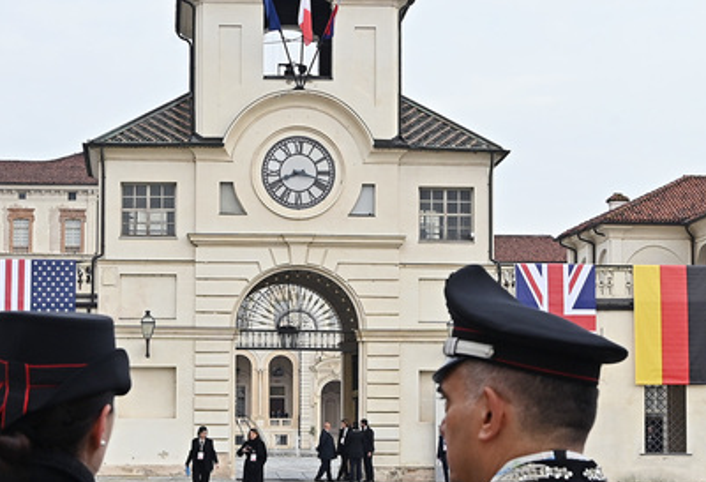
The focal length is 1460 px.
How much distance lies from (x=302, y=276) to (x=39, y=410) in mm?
35350

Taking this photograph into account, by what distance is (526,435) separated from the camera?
2542mm

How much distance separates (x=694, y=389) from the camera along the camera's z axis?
122 ft

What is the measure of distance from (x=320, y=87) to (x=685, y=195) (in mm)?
28640

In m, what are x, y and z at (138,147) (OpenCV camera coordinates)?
(-5.39, -2.36, 36.65)

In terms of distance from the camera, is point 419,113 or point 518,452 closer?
point 518,452

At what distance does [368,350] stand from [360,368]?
0.49 m

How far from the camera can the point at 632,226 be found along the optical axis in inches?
2318

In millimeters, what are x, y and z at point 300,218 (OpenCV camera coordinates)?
(-1315, -577, 36908)

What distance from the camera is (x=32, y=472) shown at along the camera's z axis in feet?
9.16

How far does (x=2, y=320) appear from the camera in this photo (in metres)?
2.96

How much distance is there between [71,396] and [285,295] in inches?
1460

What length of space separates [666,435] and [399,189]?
975 centimetres

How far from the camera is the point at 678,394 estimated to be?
128 ft

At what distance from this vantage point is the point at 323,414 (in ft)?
261

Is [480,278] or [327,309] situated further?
[327,309]

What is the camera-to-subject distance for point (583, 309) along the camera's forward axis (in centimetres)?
3608

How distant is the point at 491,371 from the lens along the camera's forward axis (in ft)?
8.45

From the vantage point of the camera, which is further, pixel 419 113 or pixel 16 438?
pixel 419 113

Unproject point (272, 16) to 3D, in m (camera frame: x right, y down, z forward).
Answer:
(-1.99, -5.53, 36.28)

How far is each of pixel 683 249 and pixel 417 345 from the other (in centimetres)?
2615
